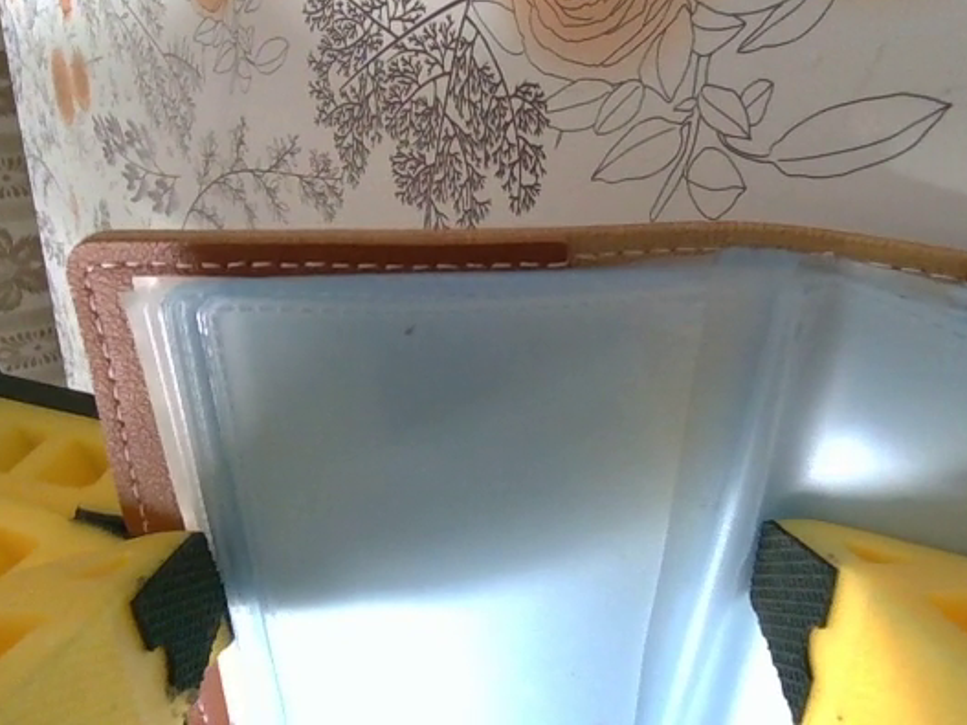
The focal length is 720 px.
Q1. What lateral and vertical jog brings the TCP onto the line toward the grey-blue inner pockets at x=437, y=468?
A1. left by 0.6 centimeters, up by 1.5 centimeters

